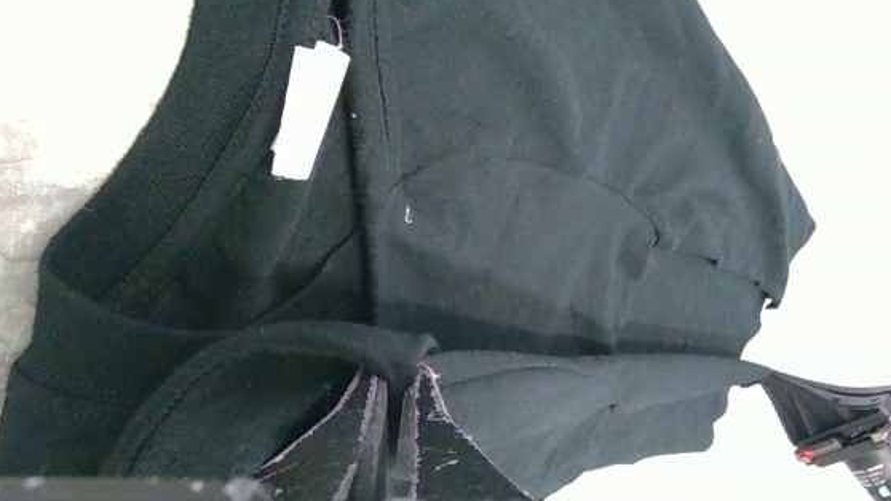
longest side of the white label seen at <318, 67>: 3 cm
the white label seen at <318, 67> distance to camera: 15 cm
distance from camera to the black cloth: 26 cm
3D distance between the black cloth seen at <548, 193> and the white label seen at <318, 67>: 14 cm
